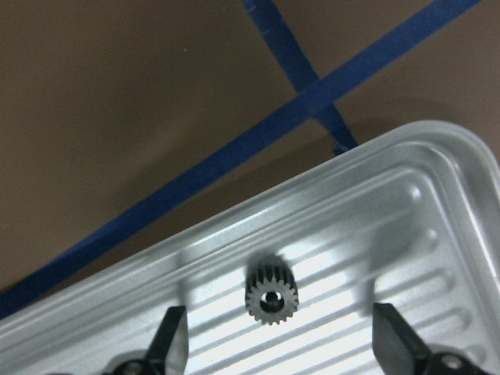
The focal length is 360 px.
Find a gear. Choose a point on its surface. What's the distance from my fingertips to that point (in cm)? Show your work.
Where the fingertips would meet: at (278, 318), depth: about 16.0 cm
Gear: at (271, 296), depth: about 14.7 cm
Forward = object depth - fingertip depth = 14.7 - 16.0 = -1.3 cm
Right of the fingertips: about -0.4 cm
Down from the fingertips: about -1.4 cm
Straight-line distance = sqrt(forward^2 + right^2 + down^2) = sqrt((-1.3)^2 + (-0.4)^2 + (-1.4)^2) = 2.0 cm
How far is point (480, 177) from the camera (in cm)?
13.7
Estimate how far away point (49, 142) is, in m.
0.15
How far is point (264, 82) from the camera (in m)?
0.14
